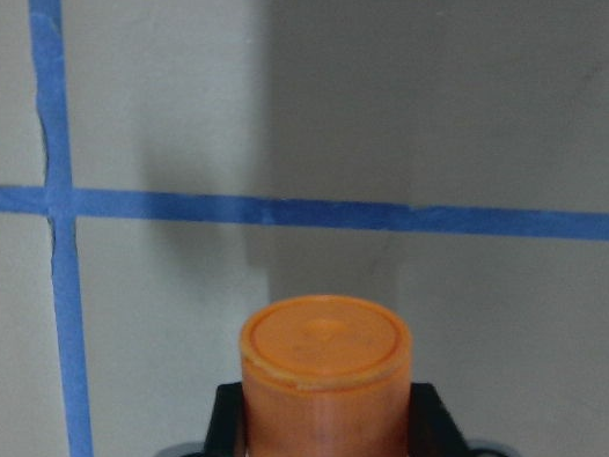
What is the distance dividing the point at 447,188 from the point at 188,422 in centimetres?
13.5

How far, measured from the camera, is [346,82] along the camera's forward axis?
0.171 metres

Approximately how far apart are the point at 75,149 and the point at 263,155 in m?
0.062

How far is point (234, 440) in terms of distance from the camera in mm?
122

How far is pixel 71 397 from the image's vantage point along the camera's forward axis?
0.208 meters

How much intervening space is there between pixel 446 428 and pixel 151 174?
119 mm

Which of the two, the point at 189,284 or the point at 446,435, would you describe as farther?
the point at 189,284

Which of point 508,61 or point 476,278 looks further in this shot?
point 476,278

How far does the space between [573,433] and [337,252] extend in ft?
0.416

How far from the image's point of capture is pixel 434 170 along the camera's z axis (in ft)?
0.598

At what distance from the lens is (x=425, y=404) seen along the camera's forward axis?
0.445ft

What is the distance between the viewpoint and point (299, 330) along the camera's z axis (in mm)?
144

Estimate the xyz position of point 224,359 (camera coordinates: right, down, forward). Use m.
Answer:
(-0.031, 0.050, 0.204)

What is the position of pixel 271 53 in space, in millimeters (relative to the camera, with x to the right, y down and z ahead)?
(-10, -55, 167)

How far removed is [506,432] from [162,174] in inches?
6.67

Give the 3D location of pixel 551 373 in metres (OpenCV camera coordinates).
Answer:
(0.095, 0.056, 0.212)

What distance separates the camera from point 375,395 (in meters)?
0.127

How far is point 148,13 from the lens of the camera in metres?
0.161

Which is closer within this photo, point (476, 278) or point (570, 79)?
point (570, 79)

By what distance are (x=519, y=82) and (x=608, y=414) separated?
0.141 meters

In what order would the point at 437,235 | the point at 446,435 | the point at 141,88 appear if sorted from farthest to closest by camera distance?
the point at 437,235
the point at 141,88
the point at 446,435

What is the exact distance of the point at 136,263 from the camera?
18.9cm

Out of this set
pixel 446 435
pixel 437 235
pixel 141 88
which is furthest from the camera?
pixel 437 235
